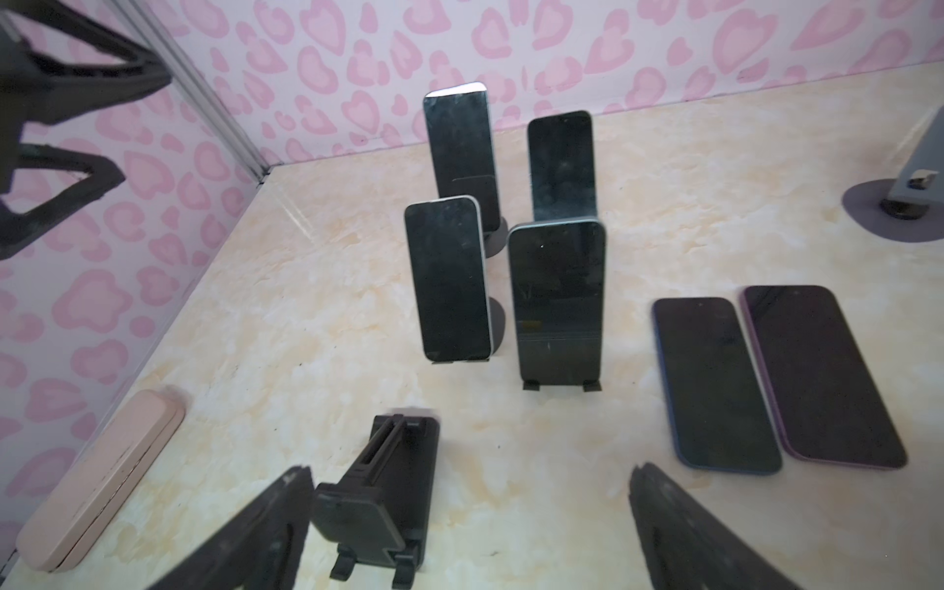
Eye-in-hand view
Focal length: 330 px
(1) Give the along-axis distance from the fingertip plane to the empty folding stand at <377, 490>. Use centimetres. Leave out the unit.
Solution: 9.0
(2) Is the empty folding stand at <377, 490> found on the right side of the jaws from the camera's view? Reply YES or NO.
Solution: NO.
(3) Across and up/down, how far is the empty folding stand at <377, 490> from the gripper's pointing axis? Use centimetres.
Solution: 6.3 left, then 13.3 down
